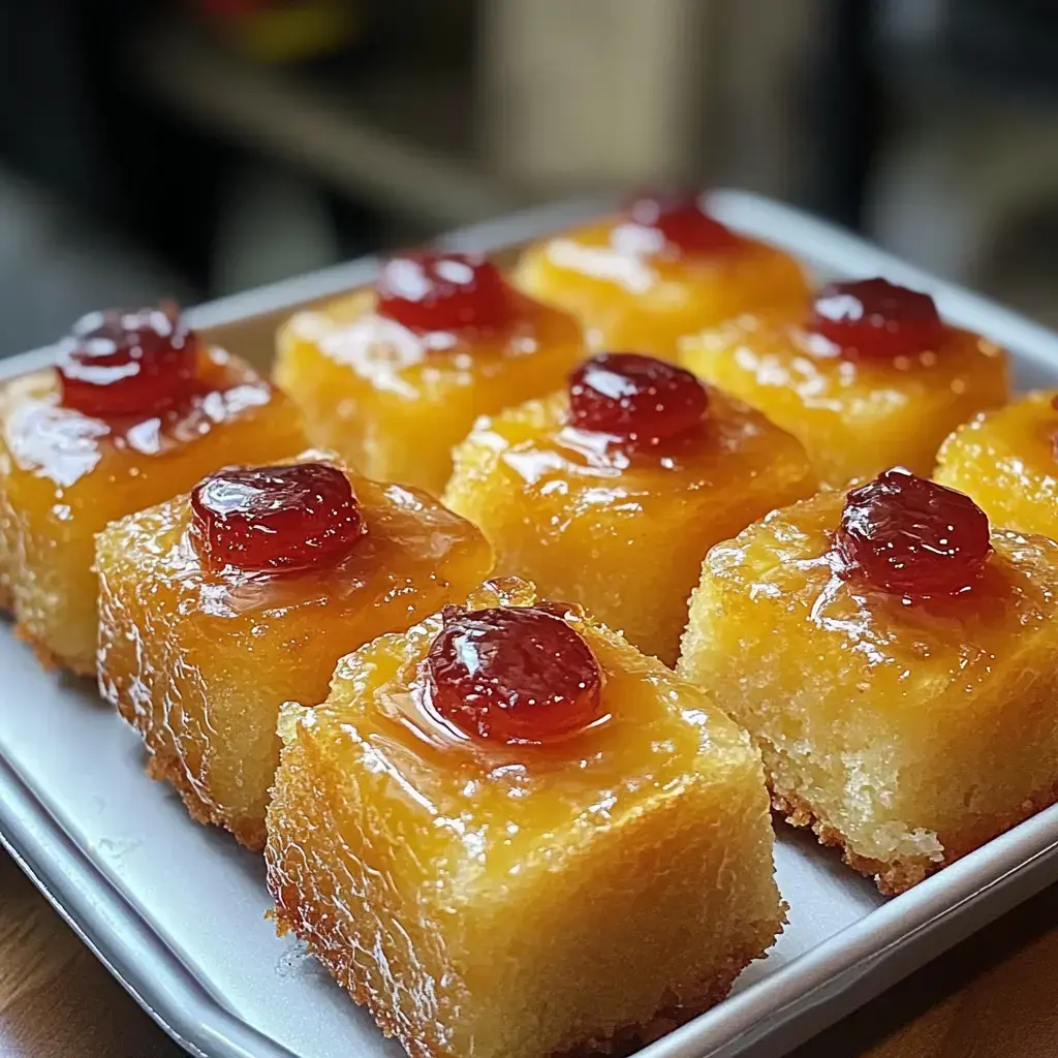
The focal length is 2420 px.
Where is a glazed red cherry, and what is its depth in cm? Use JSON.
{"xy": [514, 674], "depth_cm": 27.4}
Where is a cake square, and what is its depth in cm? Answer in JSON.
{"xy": [258, 630], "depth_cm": 29.9}
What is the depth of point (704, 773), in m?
0.27
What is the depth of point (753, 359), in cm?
37.3
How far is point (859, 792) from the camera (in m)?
0.30
